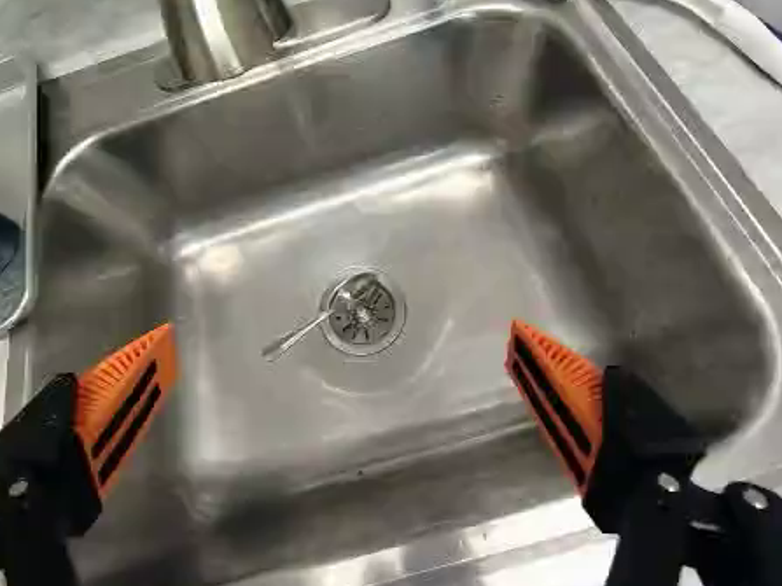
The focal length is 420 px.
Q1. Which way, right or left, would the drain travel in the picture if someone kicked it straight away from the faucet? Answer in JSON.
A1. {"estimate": "right"}

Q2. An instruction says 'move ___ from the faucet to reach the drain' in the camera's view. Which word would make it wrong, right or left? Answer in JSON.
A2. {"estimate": "left"}

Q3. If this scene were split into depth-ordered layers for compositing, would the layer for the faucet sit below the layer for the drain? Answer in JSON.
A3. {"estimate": "no"}

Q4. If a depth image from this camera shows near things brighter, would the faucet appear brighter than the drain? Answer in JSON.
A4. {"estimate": "yes"}

